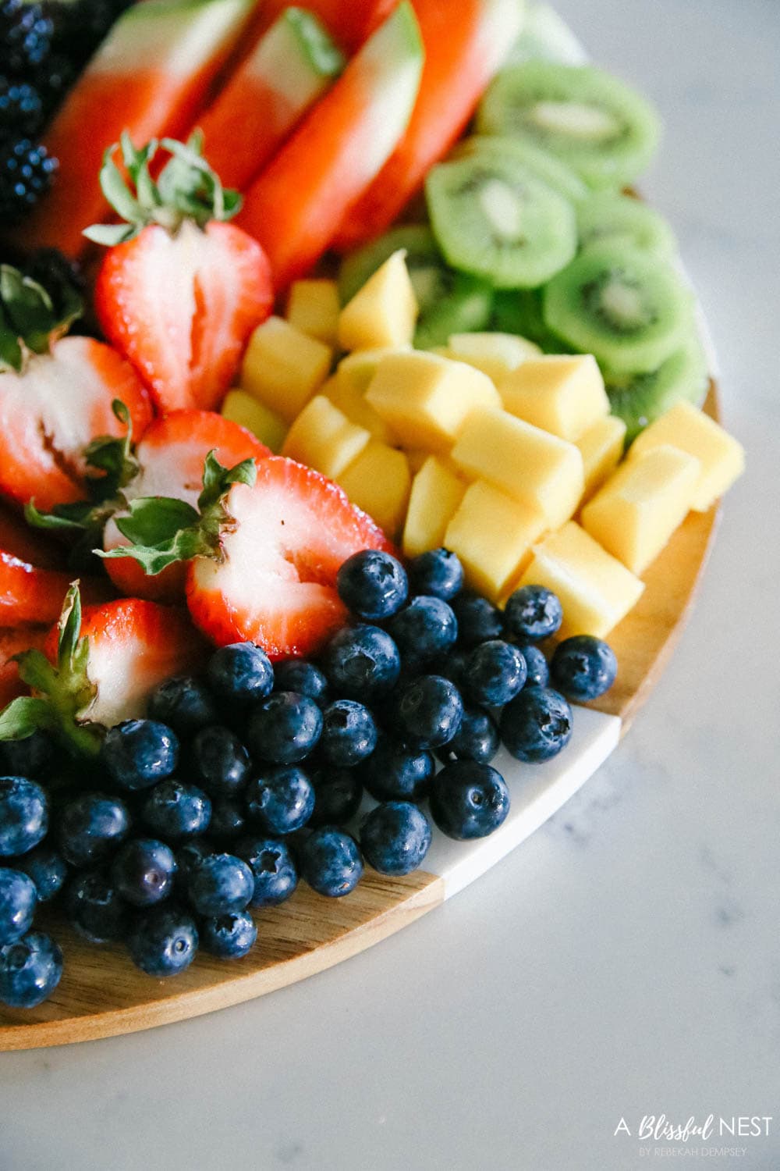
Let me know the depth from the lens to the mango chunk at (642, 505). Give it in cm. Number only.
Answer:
28.9
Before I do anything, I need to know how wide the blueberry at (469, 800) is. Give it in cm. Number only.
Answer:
1.4
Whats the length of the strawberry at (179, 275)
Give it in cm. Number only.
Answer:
5.6
